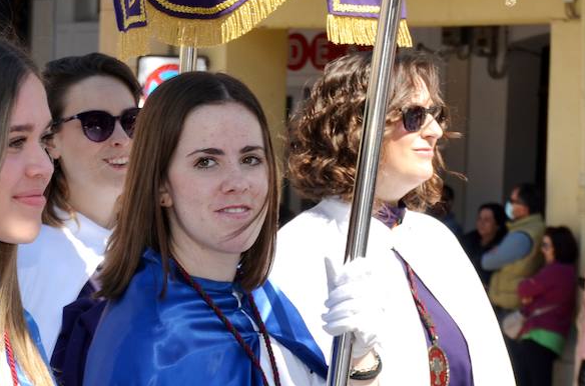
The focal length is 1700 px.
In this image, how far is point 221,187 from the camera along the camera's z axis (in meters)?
3.42

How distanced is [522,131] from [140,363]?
12.3 meters

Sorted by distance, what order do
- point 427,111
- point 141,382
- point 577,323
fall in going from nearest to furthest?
point 141,382, point 427,111, point 577,323

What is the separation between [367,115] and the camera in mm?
3616

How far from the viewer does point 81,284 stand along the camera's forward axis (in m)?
4.41

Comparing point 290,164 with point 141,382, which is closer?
point 141,382

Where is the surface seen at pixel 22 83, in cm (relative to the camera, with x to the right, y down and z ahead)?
(-41, -17, 257)

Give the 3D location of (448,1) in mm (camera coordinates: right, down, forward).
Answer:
(1171, -1446, 12907)

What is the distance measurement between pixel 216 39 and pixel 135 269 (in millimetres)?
1205

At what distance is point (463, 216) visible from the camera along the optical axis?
1552 cm

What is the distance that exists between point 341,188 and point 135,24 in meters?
0.74

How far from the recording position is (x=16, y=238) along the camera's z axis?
2.55 m

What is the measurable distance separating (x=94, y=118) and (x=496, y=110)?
432 inches

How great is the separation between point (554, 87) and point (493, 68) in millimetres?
2546

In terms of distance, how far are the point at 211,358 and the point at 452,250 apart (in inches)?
55.4

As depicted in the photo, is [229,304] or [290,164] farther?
[290,164]

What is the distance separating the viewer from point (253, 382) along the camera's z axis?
3.35 m

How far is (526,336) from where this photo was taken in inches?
480

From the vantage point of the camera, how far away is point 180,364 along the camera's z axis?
3263 mm

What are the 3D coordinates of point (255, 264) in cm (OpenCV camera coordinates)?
(-8, 15, 356)

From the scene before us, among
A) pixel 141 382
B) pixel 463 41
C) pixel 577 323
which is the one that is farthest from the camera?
pixel 463 41

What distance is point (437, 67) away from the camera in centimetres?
457

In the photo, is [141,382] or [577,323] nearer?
[141,382]
